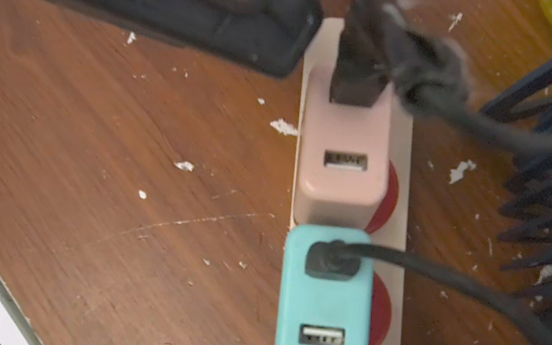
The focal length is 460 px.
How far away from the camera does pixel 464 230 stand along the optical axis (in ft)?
0.655

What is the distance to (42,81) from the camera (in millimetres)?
235

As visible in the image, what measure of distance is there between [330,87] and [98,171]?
13.6 centimetres

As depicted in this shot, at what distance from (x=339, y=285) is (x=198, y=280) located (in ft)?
0.333

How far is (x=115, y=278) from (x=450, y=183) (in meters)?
0.157

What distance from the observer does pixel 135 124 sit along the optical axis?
22.5cm

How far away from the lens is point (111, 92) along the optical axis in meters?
0.231

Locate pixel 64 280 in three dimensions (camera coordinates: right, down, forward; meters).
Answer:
(-0.097, 0.047, 0.208)

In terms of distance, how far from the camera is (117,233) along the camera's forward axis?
0.695 ft

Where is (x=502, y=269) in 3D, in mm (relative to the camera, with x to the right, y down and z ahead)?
(98, 40, 192)

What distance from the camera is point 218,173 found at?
0.216m

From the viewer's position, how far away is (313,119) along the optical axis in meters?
0.132

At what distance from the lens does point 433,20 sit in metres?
0.220

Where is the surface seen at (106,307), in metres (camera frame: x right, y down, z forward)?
(-0.077, 0.058, 0.203)

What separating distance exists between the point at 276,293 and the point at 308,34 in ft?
0.421

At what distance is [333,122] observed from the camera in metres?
0.131

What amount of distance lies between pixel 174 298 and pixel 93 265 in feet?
0.135
